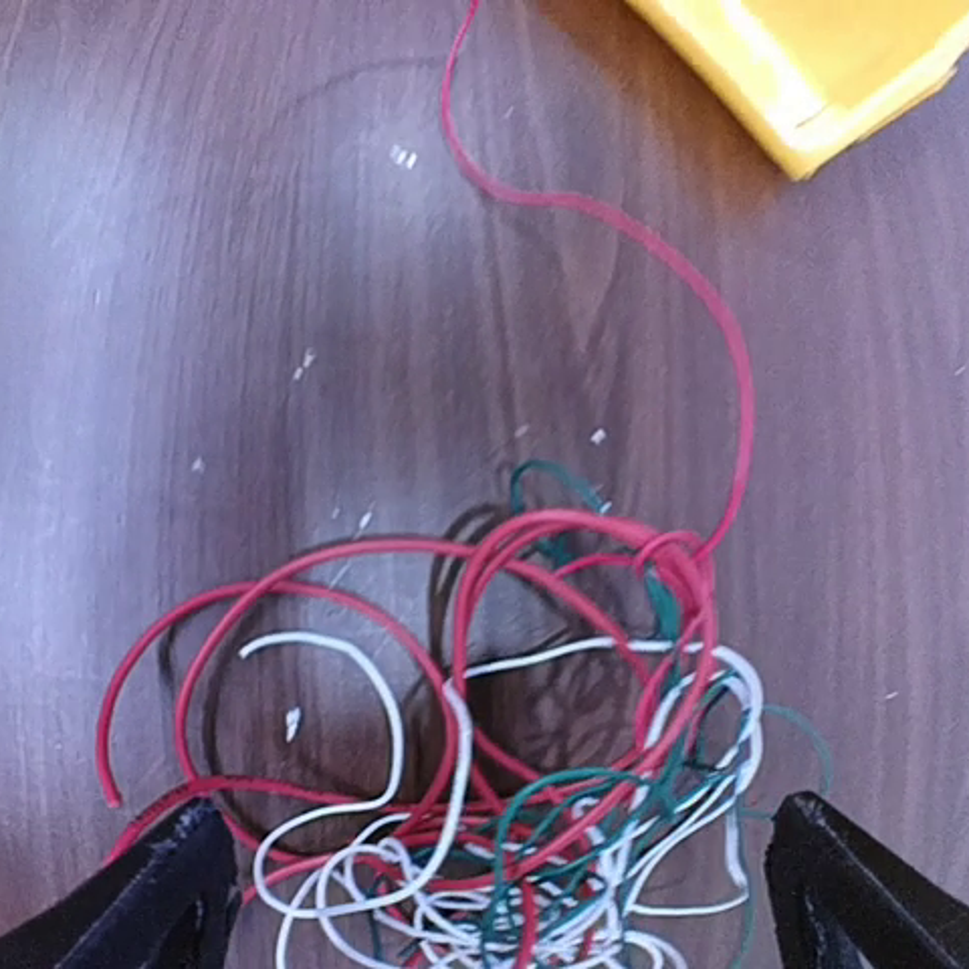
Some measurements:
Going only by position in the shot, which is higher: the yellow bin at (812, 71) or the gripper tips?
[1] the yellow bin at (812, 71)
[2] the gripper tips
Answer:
[1]
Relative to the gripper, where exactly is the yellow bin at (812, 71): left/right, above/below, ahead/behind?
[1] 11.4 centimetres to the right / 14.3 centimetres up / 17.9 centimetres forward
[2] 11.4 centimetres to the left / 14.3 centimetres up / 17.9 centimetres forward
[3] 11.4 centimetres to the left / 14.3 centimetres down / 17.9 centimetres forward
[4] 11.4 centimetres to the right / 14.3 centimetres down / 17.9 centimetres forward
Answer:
[1]
